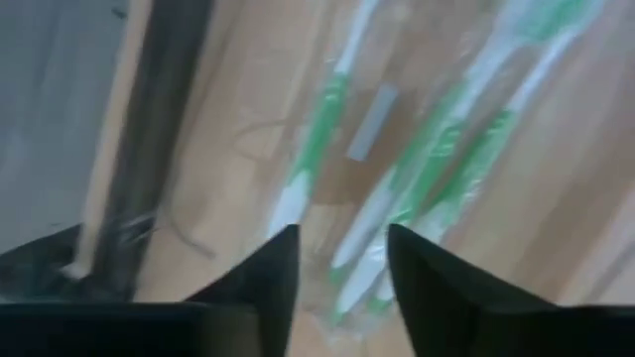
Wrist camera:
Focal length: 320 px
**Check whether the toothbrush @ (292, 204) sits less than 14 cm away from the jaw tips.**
Yes

